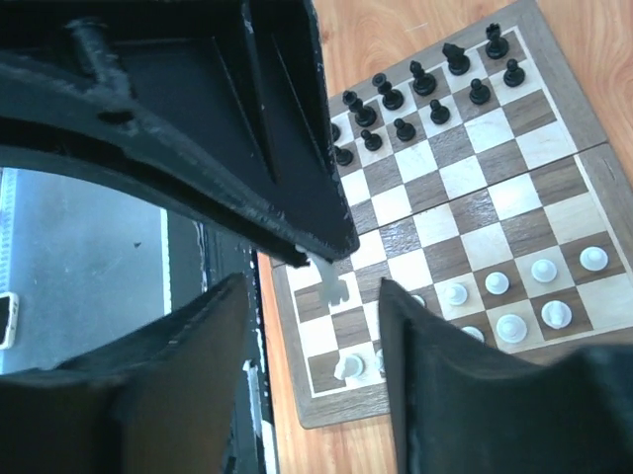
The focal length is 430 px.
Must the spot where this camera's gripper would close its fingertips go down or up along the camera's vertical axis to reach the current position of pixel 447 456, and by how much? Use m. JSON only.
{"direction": "down", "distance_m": 0.020}

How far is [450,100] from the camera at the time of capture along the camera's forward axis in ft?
1.15

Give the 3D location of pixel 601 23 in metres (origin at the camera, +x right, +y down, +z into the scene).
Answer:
(0.227, -0.170, 0.327)

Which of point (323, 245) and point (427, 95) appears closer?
point (323, 245)

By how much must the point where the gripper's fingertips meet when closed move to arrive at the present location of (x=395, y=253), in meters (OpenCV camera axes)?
(0.066, -0.004, 0.198)

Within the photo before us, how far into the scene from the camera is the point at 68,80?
8.0 centimetres

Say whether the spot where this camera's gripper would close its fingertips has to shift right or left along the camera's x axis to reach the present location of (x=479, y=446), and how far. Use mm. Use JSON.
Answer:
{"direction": "right", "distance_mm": 24}

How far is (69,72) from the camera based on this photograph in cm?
8.1

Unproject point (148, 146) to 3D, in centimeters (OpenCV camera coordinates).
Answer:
(-3.9, -2.1, 10.0)

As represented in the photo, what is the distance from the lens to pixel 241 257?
45.7 cm

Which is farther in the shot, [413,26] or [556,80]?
[413,26]

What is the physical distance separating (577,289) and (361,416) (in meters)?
0.18

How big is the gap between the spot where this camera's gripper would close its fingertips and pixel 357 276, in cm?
21.4

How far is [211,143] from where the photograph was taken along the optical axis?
111mm

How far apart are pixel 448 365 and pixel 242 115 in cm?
8.6

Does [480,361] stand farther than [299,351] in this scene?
No

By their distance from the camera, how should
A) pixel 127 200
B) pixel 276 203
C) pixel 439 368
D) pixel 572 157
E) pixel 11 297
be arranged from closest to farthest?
pixel 439 368
pixel 276 203
pixel 572 157
pixel 127 200
pixel 11 297

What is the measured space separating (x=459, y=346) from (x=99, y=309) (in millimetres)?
563

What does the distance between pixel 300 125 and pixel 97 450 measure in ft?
0.33

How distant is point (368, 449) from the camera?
13.84 inches

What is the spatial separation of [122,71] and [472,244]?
11.09 inches

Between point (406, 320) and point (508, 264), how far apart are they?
0.23m

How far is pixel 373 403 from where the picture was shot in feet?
1.09

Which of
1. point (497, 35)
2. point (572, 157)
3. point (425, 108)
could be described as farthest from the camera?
point (425, 108)

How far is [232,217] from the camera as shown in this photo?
137 mm

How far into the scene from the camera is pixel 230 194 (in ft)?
0.38

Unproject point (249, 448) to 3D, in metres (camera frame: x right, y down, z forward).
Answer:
(-0.064, 0.203, 0.407)
